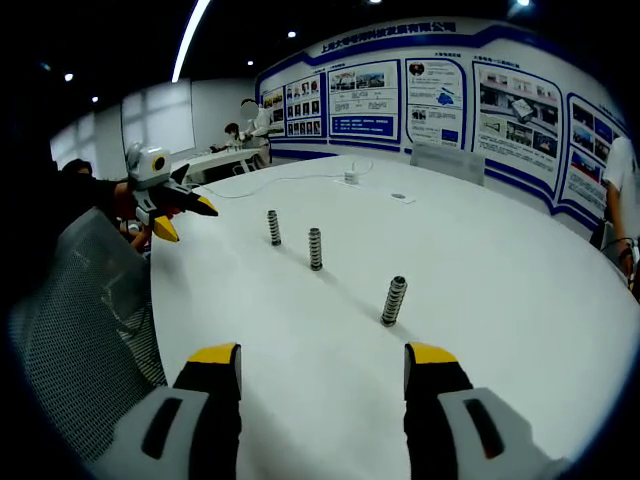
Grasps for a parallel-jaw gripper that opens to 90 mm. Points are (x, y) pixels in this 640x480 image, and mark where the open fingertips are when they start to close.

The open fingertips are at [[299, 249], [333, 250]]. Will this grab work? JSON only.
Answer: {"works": true}

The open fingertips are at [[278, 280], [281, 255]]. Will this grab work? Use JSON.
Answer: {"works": false, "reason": "misses"}

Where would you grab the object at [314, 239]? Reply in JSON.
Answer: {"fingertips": [[307, 243], [325, 258]]}

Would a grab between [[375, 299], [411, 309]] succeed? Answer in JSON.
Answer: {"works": true}

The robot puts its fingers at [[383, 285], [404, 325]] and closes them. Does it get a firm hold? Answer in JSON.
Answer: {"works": true}

